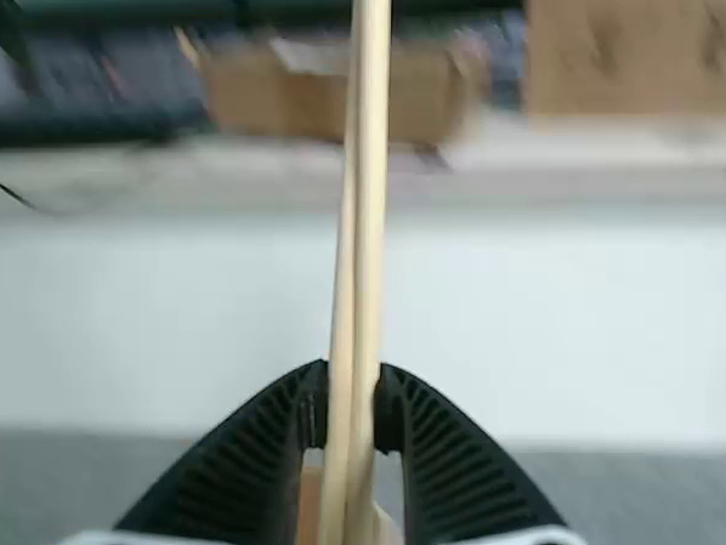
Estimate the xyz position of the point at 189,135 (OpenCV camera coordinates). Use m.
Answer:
(-0.124, -0.099, 0.402)

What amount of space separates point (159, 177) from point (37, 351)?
0.786ft

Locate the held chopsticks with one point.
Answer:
(363, 163)

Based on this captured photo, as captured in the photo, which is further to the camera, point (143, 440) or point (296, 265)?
point (143, 440)

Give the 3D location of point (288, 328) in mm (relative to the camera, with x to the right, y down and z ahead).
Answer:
(-64, 48, 471)

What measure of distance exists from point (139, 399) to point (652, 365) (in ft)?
1.50

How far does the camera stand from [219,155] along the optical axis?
38.1 cm

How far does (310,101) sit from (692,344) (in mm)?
351

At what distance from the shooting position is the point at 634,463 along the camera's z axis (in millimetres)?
452

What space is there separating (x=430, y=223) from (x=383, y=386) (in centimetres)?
30.6

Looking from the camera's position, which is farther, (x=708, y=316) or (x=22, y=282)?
(x=22, y=282)

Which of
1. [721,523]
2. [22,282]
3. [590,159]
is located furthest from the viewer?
[22,282]

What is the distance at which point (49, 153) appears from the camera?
1.315ft

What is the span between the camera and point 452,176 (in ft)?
1.19

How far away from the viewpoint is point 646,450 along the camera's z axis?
46.2cm

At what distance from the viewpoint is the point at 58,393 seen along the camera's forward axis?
53.4 centimetres

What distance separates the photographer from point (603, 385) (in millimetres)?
456

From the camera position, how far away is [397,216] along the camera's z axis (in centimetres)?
41.3
